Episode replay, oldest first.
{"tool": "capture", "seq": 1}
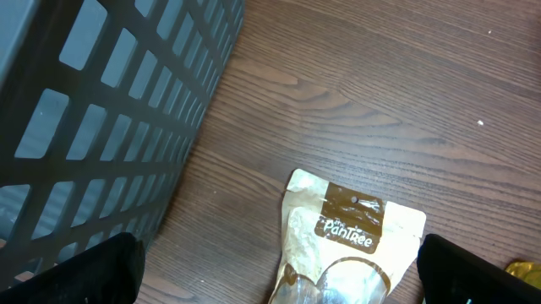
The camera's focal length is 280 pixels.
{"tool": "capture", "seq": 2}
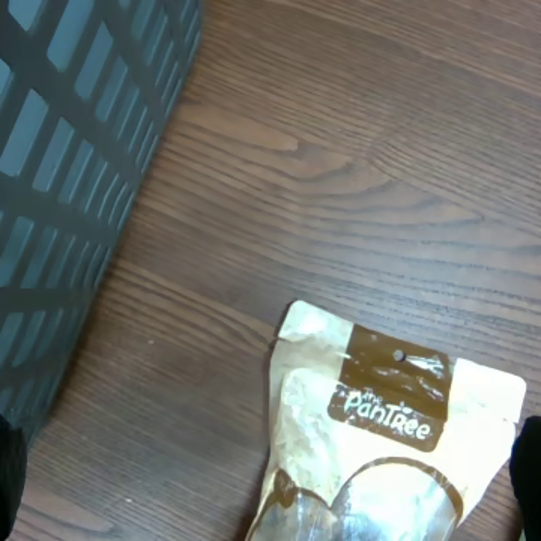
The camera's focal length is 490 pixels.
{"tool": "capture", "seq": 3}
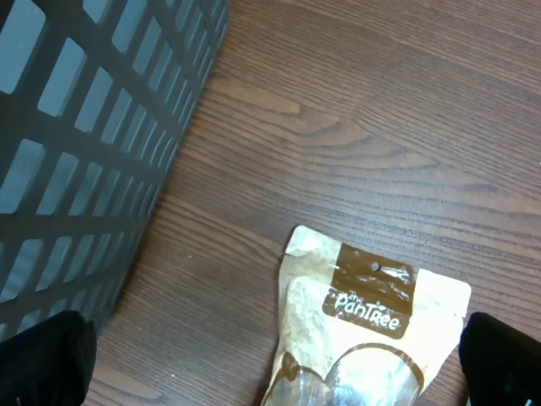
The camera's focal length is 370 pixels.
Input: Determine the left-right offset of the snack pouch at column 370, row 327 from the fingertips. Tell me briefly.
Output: From here, 8.7 cm to the right.
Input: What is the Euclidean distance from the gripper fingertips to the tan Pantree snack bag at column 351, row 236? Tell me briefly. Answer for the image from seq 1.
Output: Around 22.9 cm to the tan Pantree snack bag at column 351, row 236.
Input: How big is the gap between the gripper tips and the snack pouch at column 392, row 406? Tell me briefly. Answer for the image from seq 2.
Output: Something like 22.8 cm.
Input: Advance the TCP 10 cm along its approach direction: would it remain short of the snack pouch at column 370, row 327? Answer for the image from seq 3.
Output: Yes.
